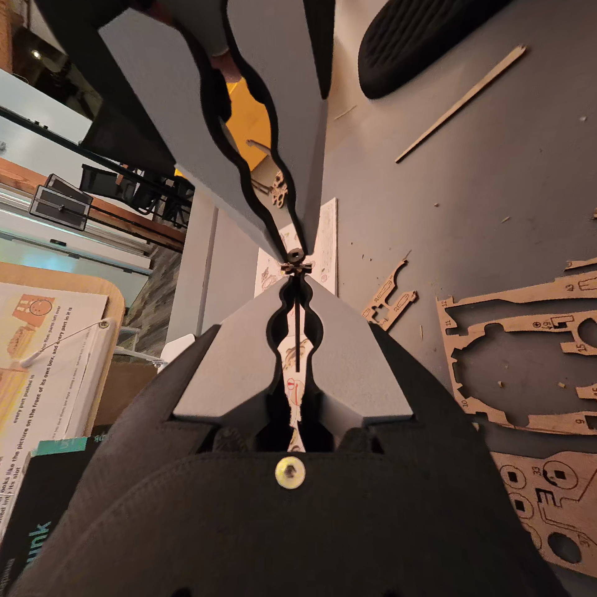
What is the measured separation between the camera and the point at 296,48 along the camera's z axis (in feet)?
0.281

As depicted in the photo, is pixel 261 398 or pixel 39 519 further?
pixel 39 519

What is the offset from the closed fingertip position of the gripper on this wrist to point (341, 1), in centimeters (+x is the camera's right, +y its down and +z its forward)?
(7.0, -46.4, 25.0)

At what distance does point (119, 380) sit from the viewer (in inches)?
89.48

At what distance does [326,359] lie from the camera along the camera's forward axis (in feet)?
0.263

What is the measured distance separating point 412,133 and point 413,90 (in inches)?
2.12

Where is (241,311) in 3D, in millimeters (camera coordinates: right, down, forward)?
(-23, 5, 102)

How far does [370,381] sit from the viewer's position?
73 millimetres

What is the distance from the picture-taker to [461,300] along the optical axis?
0.164m

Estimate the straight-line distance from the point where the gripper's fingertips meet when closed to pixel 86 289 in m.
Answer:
0.378

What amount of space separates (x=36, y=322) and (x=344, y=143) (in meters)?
0.458

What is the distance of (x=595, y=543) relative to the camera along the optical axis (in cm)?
10.7

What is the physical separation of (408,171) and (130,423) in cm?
26.3

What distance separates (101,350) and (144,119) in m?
0.348

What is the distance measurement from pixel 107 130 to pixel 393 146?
0.982 meters

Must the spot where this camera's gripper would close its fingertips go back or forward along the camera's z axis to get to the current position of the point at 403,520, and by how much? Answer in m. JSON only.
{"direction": "back", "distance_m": 0.109}

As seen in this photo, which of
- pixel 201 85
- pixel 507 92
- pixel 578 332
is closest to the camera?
pixel 201 85

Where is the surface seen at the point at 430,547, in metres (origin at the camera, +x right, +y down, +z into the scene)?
(0.022, 0.041, 0.041)

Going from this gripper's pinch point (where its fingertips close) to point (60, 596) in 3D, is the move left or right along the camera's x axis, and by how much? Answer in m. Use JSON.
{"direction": "left", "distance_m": 0.035}

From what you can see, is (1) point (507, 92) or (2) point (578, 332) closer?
(2) point (578, 332)

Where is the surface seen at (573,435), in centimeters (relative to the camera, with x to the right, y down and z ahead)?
(13.2, 6.6, 12.0)

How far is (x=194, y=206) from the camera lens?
27.17 inches

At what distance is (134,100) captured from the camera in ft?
0.292

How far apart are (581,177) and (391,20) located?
27.2cm

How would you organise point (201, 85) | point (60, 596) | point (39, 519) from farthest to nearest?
point (39, 519), point (201, 85), point (60, 596)

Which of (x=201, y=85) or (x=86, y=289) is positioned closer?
(x=201, y=85)

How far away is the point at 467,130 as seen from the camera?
19.9cm
